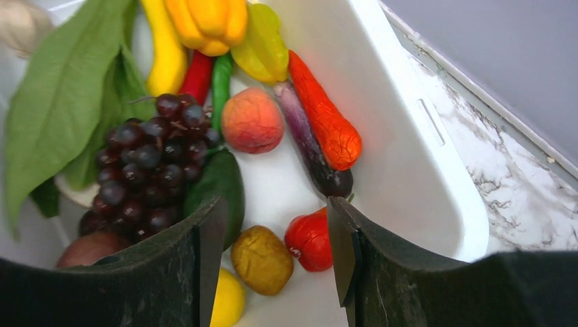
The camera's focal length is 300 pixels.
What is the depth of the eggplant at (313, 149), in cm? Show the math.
Real span ≈ 14.2 cm
Opposite edges: (273, 90), (345, 197)
Apparent span = √((345 − 273)² + (197 − 90)²) = 129 px
Distance = focal length × real span ÷ apparent span = 300 × 14.2 ÷ 129 = 33.0 cm
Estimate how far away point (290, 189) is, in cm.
33.1
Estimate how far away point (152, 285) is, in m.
0.07
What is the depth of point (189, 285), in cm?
9.2
